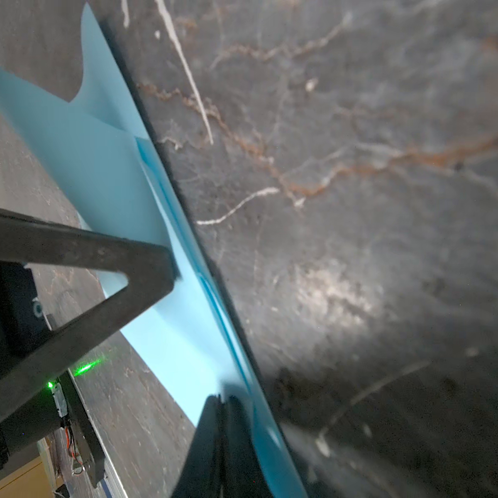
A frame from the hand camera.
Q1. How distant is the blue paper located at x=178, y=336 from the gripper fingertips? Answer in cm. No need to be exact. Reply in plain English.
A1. Estimated at 3 cm.

